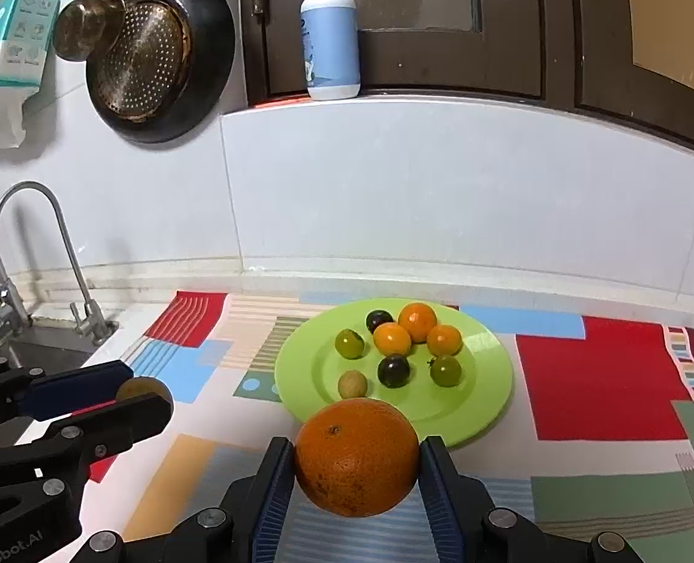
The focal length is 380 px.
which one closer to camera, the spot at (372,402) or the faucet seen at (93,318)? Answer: The spot at (372,402)
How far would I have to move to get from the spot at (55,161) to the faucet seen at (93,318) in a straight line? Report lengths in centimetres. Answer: ~27.9 centimeters
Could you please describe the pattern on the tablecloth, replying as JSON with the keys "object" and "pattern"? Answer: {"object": "tablecloth", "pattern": "multicoloured patchwork of blocks, some with stripes"}
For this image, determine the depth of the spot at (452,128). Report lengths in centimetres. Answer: ~35.8 centimeters
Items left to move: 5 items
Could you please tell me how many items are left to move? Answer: 5 items
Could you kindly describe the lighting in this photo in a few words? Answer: Fairly even indoor lighting
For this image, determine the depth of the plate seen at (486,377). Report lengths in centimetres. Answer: ~31.5 centimeters
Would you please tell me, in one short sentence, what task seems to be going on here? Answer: A robotic gripper seems to be picking up or placing an orange fruit near a plate.
